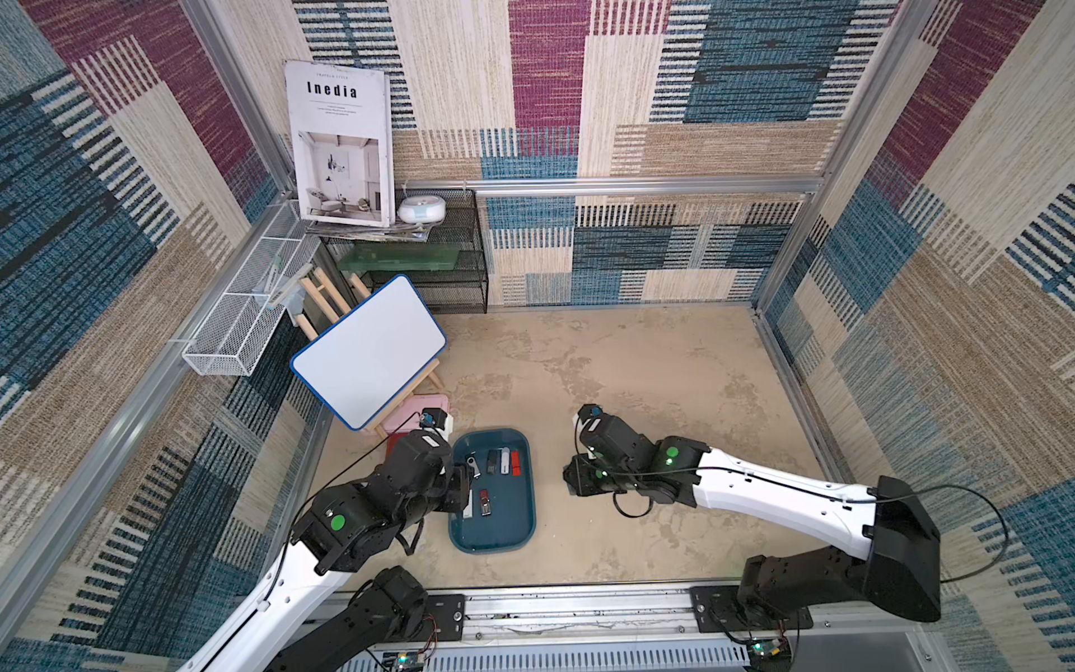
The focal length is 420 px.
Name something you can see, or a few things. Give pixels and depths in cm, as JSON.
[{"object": "red usb flash drive", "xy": [517, 470], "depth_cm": 91.1}, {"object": "white lavender usb drive", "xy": [505, 455], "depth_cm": 93.9}, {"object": "wooden easel stand", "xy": [336, 302], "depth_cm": 83.8}, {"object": "black wire mesh shelf", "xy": [448, 273], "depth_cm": 117.1}, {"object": "Inedia magazine", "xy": [341, 116], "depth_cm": 77.5}, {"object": "teal plastic storage tray", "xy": [510, 527], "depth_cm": 83.7}]
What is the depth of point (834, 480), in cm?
93.8
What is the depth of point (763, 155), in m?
0.930
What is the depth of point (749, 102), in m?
0.845
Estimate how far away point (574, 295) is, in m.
1.251
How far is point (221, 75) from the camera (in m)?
0.760
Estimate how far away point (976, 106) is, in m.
0.639
